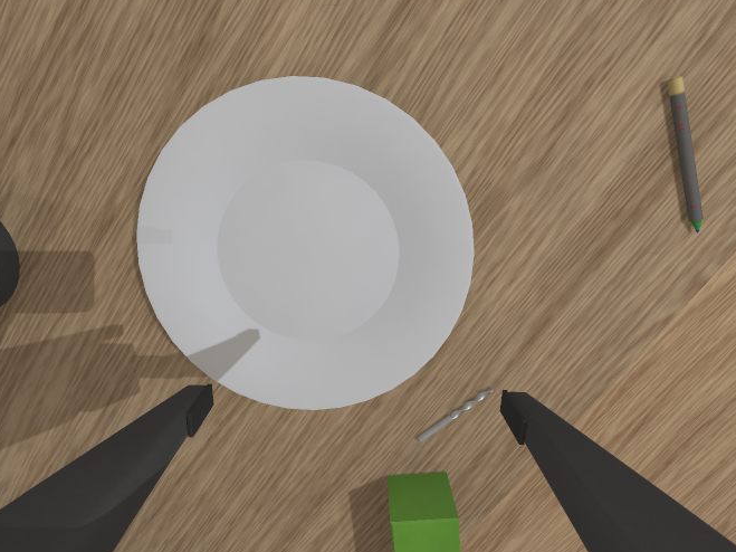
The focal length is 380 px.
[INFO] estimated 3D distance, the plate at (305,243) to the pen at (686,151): 25.7 centimetres
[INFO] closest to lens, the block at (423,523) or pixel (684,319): The block at (423,523)
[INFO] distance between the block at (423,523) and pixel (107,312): 27.7 centimetres
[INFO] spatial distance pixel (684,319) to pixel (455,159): 97.3 centimetres
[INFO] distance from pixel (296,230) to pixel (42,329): 21.2 centimetres
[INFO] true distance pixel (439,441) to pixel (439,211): 18.4 centimetres
